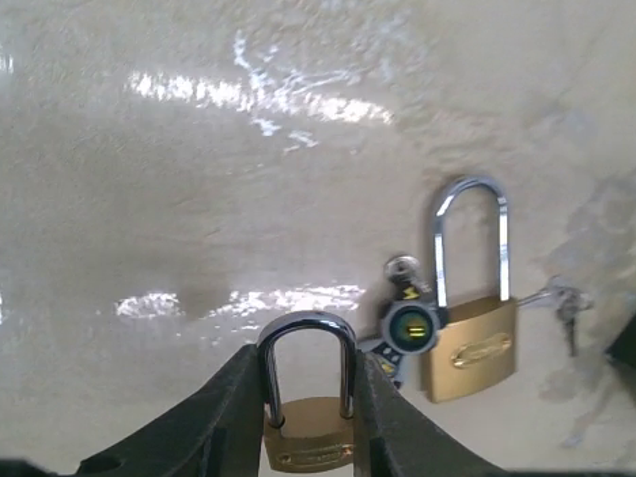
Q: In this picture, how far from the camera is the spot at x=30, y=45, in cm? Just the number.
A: 17.8
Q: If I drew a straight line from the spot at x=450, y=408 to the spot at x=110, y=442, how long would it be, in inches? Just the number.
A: 7.0
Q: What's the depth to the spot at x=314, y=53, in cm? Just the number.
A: 21.8
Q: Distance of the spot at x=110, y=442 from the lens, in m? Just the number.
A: 0.215
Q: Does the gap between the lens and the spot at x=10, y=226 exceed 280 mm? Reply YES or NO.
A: NO
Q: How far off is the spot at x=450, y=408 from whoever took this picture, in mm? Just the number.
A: 291
